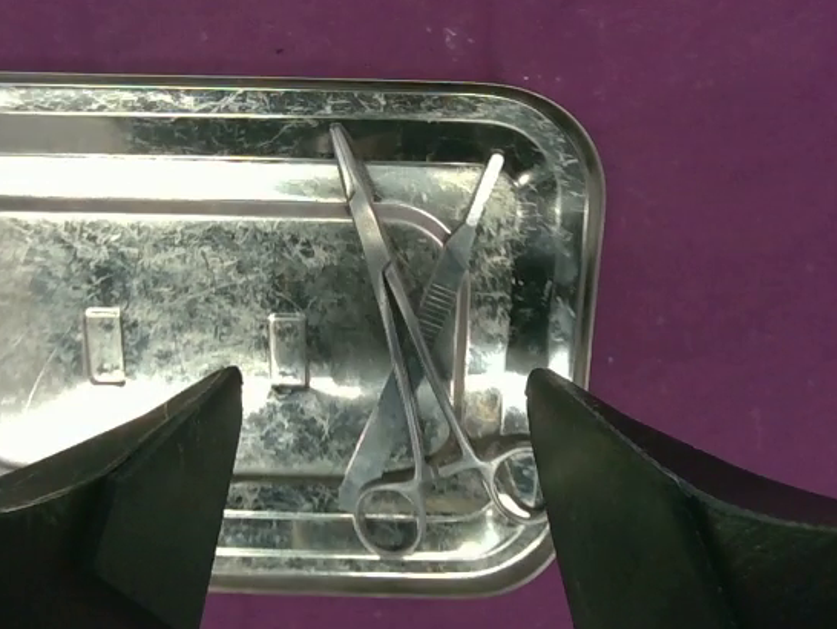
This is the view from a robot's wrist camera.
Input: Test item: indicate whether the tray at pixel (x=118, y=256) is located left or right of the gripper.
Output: left
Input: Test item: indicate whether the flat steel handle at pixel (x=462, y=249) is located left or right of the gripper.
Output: right
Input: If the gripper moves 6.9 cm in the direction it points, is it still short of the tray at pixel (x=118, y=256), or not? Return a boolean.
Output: false
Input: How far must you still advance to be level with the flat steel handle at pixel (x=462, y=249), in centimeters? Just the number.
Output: 5.2
